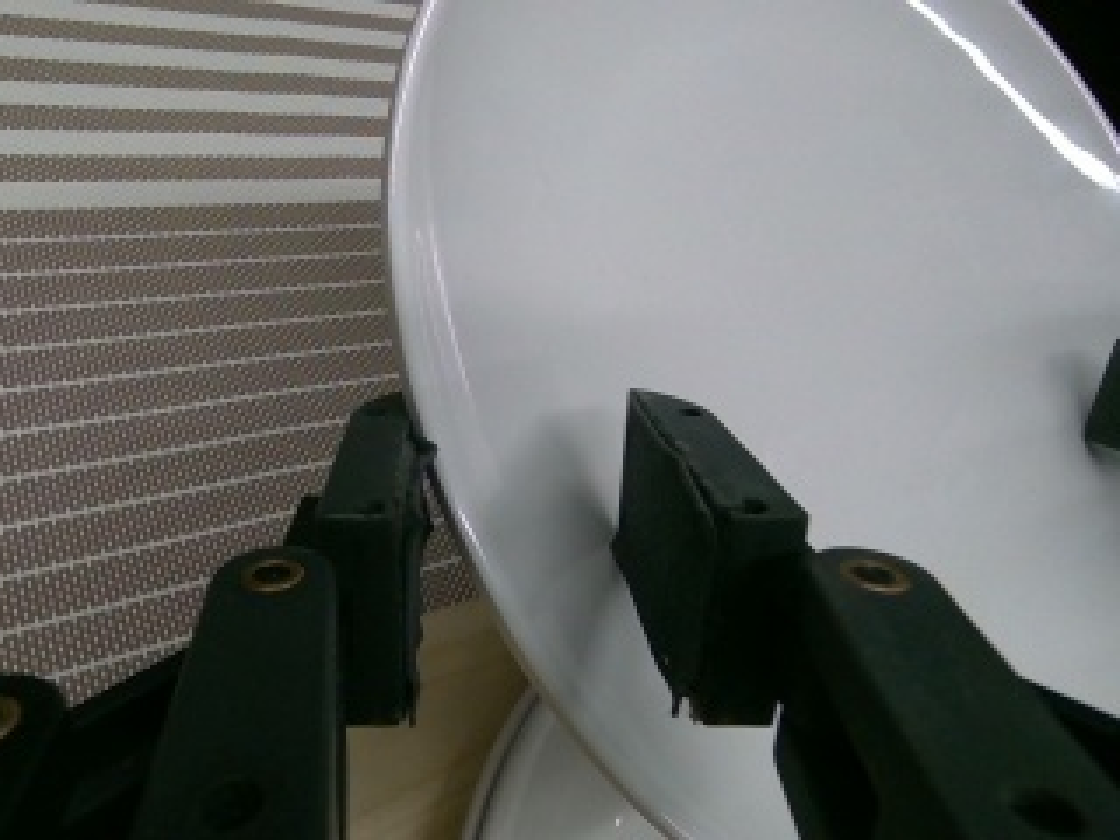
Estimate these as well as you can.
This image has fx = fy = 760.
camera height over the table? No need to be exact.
The camera is 0.20 m above the table.
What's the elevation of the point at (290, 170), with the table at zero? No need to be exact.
Relative to the table, the height of the point at (290, 170) is 0.00 m.
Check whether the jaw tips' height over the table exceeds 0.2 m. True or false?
False
